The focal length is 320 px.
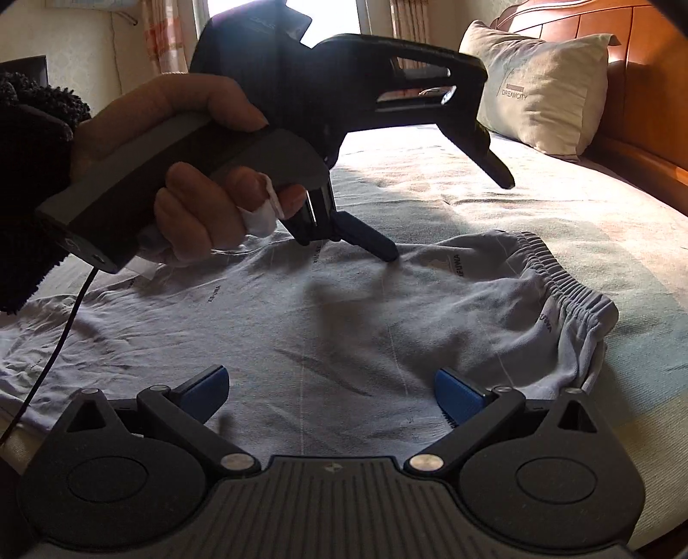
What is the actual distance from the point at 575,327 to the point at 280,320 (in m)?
0.17

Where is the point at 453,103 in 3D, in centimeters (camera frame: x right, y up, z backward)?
(5.6, 8.9, -12.2)

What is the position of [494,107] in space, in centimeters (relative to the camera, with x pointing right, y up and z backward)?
(45.5, 52.7, -70.4)

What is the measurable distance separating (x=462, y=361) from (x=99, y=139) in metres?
0.20

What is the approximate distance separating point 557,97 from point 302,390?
77.9 cm

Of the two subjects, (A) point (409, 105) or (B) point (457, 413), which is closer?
(B) point (457, 413)

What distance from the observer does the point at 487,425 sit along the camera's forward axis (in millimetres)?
68

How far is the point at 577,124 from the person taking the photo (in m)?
0.47

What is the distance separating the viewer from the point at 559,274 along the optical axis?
0.527 ft

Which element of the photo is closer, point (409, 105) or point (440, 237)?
point (409, 105)

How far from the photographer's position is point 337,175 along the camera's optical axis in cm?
48.6

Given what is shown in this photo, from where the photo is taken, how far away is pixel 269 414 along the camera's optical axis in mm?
144

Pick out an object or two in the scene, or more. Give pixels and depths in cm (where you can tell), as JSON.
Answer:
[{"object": "headboard", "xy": [645, 64]}, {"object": "garment", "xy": [344, 326], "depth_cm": 18.7}, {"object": "pillow", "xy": [537, 86], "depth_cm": 51.0}, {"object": "dark sleeve", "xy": [30, 184]}]

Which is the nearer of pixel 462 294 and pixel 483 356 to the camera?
pixel 483 356

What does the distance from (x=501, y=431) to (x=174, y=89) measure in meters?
0.17

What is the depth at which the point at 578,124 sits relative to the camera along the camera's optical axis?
1.552 feet

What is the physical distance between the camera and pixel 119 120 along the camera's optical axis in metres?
0.10

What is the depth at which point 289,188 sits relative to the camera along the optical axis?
5.49 inches
